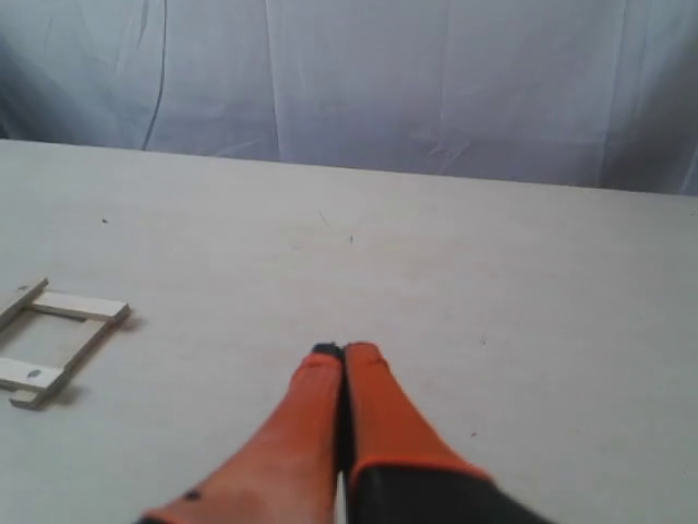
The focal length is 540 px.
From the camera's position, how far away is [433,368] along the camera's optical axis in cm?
39.4

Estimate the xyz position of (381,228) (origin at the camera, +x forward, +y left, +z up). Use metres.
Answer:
(0.568, -0.035, 0.012)

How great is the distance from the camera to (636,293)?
0.48 m

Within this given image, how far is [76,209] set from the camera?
23.36 inches

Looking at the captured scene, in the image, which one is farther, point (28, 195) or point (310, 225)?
point (28, 195)

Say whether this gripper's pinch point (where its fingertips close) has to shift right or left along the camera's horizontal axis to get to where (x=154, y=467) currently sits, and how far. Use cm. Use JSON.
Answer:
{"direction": "left", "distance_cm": 11.4}

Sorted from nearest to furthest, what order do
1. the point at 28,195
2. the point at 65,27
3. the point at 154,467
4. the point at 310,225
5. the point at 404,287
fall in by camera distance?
1. the point at 154,467
2. the point at 404,287
3. the point at 310,225
4. the point at 28,195
5. the point at 65,27

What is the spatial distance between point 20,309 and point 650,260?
0.56 m

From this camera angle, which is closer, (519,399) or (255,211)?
(519,399)

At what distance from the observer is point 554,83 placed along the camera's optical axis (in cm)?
70.1

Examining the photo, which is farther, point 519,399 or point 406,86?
point 406,86

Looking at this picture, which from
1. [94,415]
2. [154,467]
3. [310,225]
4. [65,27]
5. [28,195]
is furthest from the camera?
[65,27]

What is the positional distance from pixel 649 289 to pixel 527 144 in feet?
1.05

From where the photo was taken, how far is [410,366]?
39.5 centimetres

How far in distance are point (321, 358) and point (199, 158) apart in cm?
65.6

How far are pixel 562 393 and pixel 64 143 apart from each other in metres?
0.89

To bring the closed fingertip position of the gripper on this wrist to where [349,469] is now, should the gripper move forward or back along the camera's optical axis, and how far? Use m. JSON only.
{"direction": "back", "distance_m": 0.019}

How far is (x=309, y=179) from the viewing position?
2.200 feet

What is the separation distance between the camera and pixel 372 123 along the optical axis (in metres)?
0.79

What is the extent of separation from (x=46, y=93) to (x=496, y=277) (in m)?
0.79

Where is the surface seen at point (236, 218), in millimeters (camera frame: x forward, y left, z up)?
(581, 121, 23)

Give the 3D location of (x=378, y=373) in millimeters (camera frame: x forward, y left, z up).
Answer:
(100, -6, -25)

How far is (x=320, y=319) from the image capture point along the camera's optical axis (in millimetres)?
439

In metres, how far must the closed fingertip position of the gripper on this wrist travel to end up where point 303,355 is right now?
0.29

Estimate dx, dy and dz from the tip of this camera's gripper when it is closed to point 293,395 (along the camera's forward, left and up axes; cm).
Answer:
(-2.9, 0.9, 0.5)

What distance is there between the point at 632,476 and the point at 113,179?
605mm

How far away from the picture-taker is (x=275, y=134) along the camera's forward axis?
2.740ft
